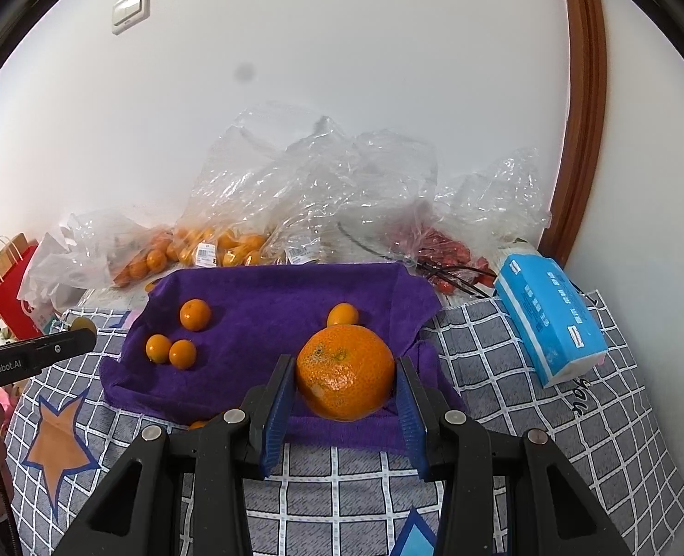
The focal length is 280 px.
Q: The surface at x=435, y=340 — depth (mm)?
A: I'd say 297 millimetres.
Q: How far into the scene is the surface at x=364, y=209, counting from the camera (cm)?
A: About 32.6 centimetres.
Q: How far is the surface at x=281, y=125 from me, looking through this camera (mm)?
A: Close to 394 millimetres.
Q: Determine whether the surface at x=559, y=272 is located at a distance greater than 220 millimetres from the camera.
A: yes
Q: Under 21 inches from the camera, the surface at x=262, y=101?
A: yes
